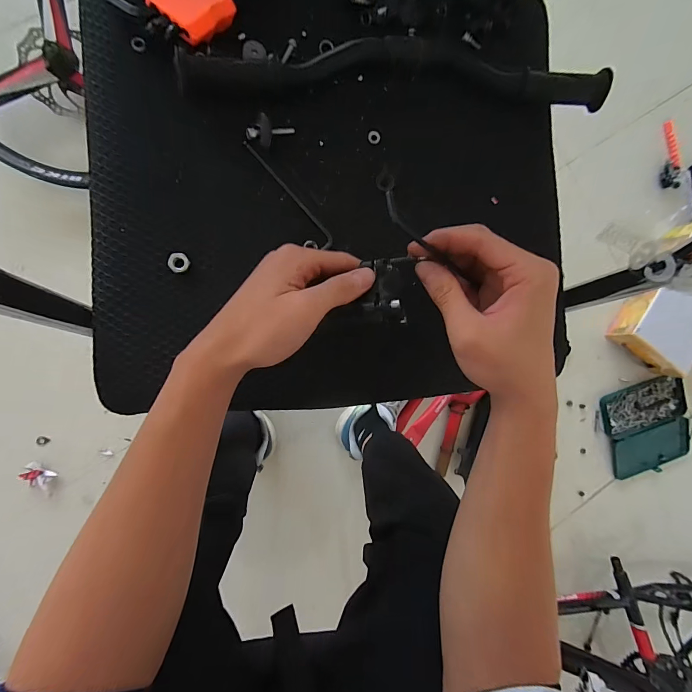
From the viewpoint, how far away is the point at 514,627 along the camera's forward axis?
236 millimetres

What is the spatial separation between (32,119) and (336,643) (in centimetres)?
97.8

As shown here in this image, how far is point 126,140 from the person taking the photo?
11.85 inches

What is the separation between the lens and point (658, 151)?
35.29 inches

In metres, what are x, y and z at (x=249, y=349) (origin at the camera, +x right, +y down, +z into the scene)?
(-0.059, 0.002, 0.211)

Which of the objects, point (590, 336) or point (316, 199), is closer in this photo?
point (316, 199)

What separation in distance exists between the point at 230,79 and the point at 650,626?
1505 mm

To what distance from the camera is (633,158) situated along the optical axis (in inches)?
36.54

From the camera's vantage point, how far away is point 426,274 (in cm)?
23.6

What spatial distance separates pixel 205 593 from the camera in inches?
14.53

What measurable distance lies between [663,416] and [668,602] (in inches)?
19.07

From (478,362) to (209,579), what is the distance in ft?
1.218

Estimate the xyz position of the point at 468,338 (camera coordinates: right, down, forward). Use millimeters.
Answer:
(77, -5, 216)

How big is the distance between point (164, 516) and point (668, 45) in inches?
52.28

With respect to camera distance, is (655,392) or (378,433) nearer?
(378,433)

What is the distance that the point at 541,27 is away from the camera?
0.374 meters

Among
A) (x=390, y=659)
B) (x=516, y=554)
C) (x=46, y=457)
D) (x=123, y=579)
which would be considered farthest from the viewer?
(x=46, y=457)

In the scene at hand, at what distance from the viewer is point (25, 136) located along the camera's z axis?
2.103 ft

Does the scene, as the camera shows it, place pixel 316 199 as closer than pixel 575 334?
Yes

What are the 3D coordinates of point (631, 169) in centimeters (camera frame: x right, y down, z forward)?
(77.2, -47.8, 93.1)

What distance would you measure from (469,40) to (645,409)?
1.014 meters

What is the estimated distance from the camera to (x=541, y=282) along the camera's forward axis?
8.07 inches

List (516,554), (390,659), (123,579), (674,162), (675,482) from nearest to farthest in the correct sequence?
1. (123,579)
2. (516,554)
3. (390,659)
4. (674,162)
5. (675,482)
